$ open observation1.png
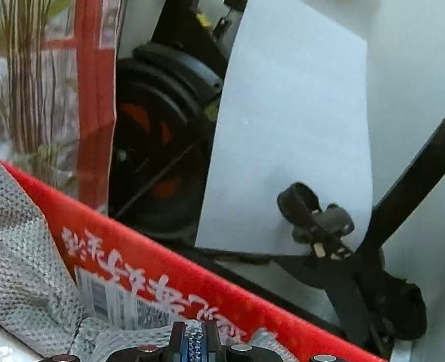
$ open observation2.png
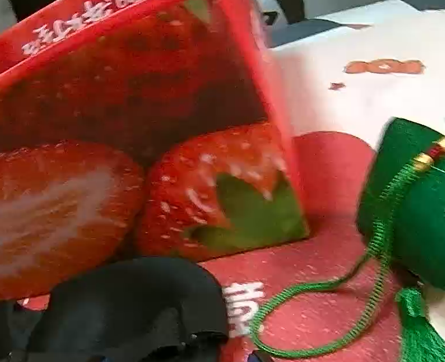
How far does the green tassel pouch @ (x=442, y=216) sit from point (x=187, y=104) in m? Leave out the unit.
0.100
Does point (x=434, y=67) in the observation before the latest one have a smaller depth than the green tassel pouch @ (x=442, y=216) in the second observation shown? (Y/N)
N
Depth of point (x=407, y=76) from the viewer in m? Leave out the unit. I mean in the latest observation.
0.289
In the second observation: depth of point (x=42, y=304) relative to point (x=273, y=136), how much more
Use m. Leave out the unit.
0.068
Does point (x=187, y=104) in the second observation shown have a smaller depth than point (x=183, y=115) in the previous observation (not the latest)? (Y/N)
Y
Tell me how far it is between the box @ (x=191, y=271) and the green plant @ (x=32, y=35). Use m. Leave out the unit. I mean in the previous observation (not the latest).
0.530
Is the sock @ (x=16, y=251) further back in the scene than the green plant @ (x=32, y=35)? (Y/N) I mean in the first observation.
N
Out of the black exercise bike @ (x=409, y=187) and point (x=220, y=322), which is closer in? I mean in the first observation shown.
point (x=220, y=322)
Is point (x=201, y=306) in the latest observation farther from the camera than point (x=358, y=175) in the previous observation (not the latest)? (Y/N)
N
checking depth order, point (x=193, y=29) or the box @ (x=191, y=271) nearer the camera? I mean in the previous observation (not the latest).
box @ (x=191, y=271)
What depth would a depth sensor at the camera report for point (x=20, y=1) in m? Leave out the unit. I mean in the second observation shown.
0.888
